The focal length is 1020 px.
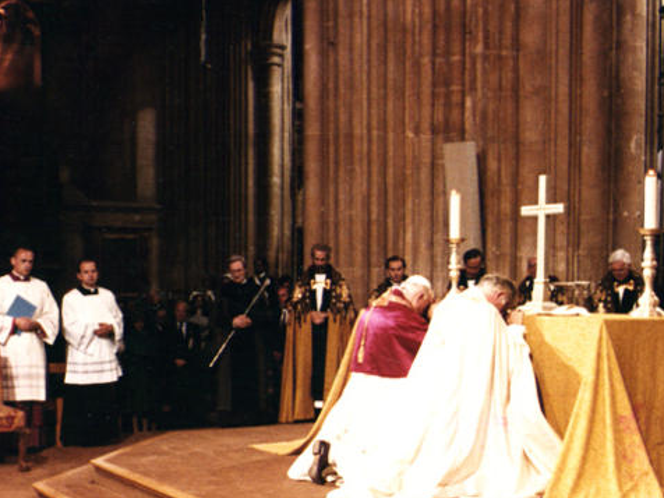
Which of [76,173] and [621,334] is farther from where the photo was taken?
[76,173]

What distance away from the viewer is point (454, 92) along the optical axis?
10317mm

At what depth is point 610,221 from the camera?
31.9 feet

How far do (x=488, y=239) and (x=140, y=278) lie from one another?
7.10 m

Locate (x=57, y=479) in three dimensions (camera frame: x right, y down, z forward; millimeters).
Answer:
(-1802, 1513, 6679)

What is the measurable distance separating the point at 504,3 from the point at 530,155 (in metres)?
1.52

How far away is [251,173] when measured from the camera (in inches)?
631

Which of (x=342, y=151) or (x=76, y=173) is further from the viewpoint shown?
(x=76, y=173)

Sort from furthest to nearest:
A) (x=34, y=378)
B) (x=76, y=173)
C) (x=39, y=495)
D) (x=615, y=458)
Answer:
1. (x=76, y=173)
2. (x=34, y=378)
3. (x=39, y=495)
4. (x=615, y=458)

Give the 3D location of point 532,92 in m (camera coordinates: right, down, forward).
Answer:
(1.93, -1.50, 9.94)

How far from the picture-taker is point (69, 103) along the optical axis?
16281 millimetres

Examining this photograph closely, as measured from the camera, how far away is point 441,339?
210 inches

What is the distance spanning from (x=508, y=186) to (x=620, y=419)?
5232mm

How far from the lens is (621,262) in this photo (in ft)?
27.0

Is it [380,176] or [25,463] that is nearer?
[25,463]

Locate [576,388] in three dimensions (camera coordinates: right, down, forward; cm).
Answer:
(125, 71, 527)

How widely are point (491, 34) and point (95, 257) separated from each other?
25.2 feet

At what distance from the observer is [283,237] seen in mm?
16504

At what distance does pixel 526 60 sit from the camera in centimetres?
999

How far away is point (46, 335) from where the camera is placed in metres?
8.26

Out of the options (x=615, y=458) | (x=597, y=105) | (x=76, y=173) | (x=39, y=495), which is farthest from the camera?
(x=76, y=173)

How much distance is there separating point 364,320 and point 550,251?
426 centimetres

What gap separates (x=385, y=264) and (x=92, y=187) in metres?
7.39
